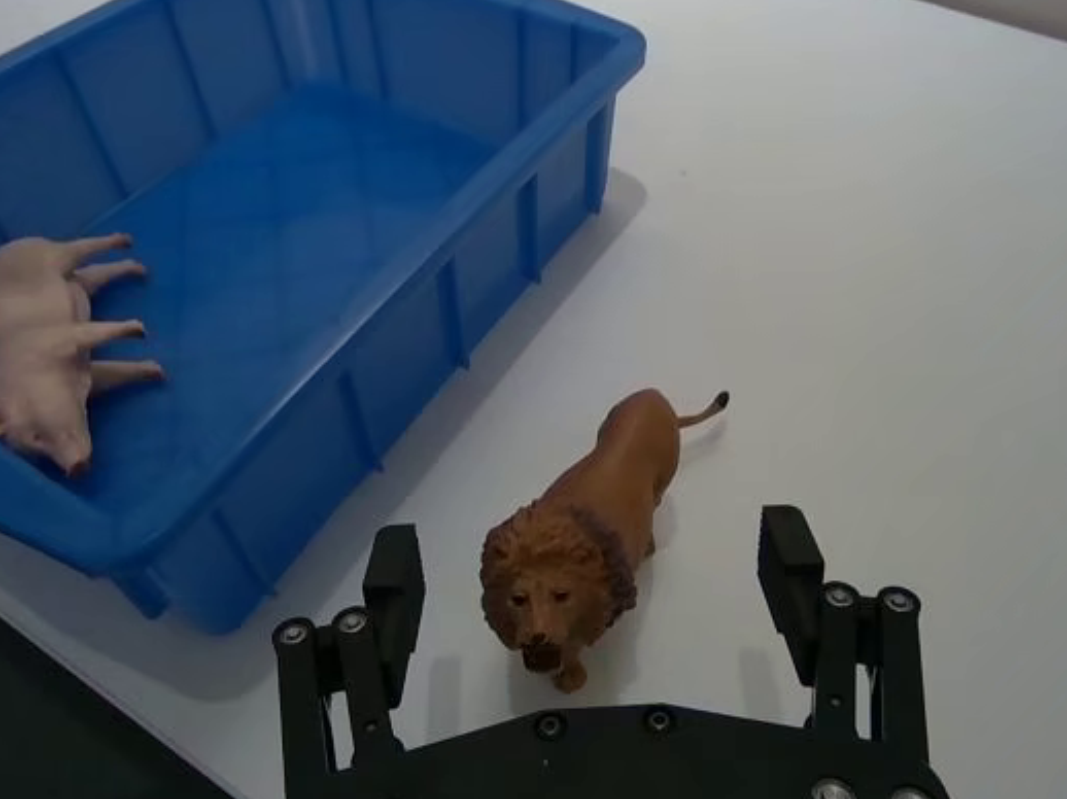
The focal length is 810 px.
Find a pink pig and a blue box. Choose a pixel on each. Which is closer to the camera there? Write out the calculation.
Pink pig: at (38, 332), depth ≈ 24.1 cm
Blue box: at (345, 136), depth ≈ 35.7 cm
Depths: 24.1 < 35.7
Closer to the camera: pink pig
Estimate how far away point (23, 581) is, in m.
0.226
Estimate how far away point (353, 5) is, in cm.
34.5
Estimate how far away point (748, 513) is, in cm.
24.6
